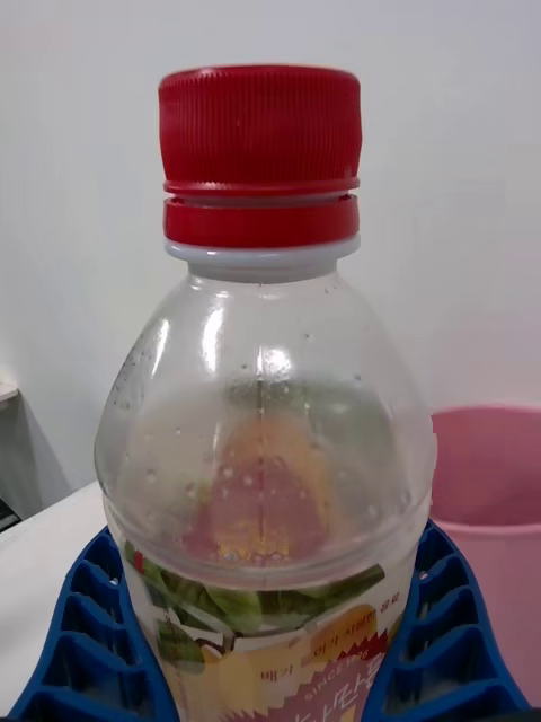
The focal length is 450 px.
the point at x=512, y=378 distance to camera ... 35 centimetres
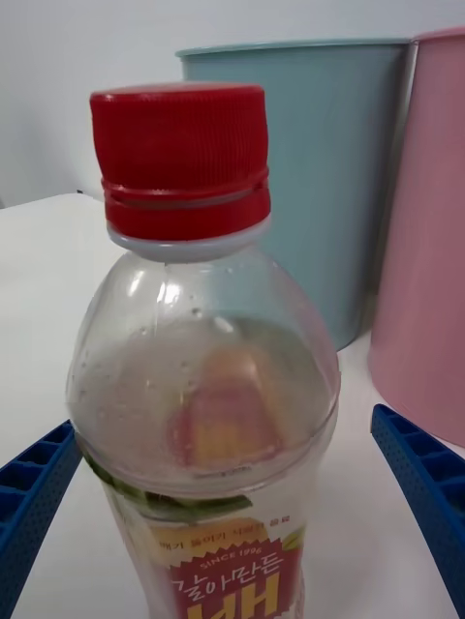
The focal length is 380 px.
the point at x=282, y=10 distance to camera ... 35 centimetres
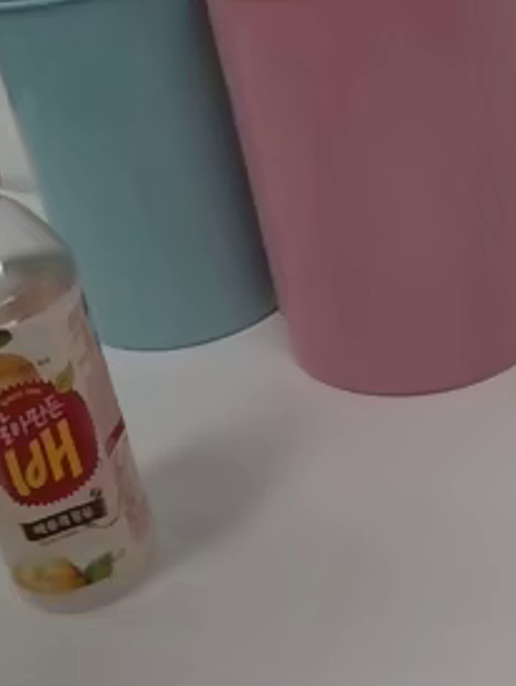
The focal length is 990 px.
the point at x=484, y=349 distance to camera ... 50 centimetres
